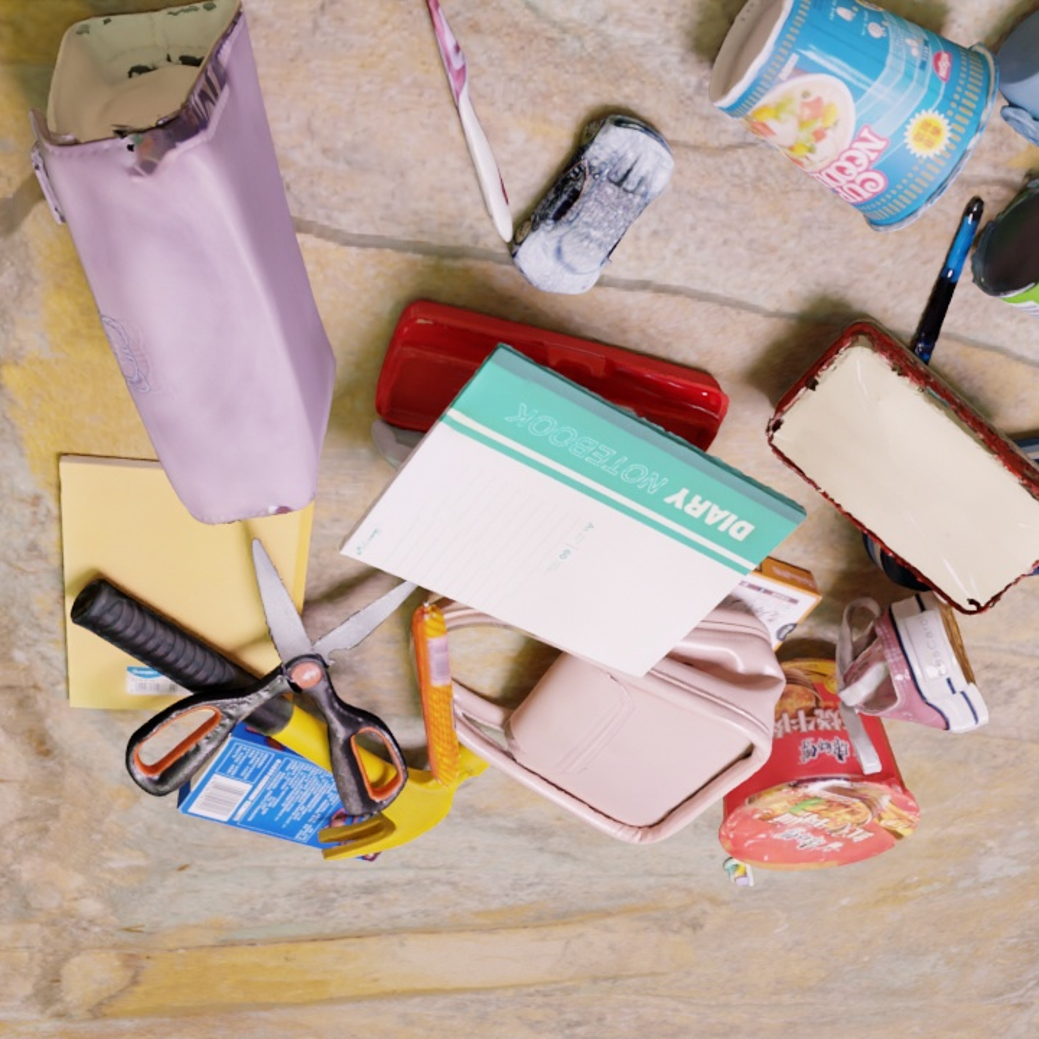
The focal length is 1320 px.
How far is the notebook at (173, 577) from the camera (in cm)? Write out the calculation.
Edge pixels: (154, 460), (154, 711)
Actual size ≈ 15.7 cm
Size in pixels = 711 - 460 = 251 px
Depth = focal length · actual size / size in pixels = 1320 · 15.7 / 251 = 82.6 cm
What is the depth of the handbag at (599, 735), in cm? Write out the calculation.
Edge pixels: (422, 683), (784, 683)
Actual size ≈ 24.0 cm
Size in pixels = 784 - 422 = 362 px
Depth = focal length · actual size / size in pixels = 1320 · 24.0 / 362 = 87.5 cm
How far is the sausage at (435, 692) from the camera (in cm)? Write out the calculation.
Edge pixels: (425, 603), (445, 783)
Actual size ≈ 11.7 cm
Size in pixels = √((445 - 425)² + (783 - 603)²) = 181 px
Depth = focal length · actual size / size in pixels = 1320 · 11.7 / 181 = 85.3 cm
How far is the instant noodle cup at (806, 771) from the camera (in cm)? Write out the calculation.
Edge pixels: (818, 659), (818, 868)
Actual size ≈ 14.8 cm
Size in pixels = 868 - 659 = 209 px
Depth = focal length · actual size / size in pixels = 1320 · 14.8 / 209 = 93.5 cm
